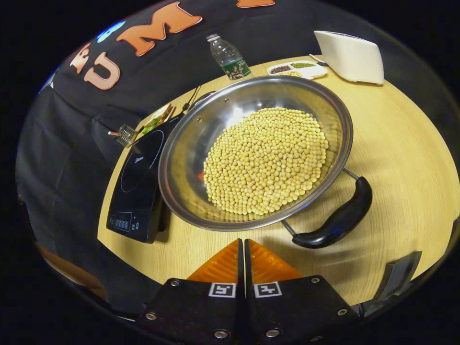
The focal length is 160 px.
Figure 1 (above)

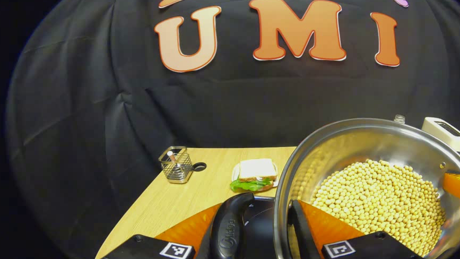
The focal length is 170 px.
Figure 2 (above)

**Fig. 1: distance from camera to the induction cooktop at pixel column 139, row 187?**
27.3 cm.

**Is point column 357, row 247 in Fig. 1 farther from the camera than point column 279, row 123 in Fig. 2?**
No.

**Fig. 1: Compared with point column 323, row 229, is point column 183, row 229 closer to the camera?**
No.

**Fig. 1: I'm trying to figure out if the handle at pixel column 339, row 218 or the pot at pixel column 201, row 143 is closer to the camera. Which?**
The handle.

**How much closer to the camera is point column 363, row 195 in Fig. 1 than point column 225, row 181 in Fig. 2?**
39.8 cm.

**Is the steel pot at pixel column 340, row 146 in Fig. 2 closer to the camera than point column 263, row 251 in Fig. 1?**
No.

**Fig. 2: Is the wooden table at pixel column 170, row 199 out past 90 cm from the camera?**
No.

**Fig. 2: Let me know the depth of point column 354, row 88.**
51.6 cm.

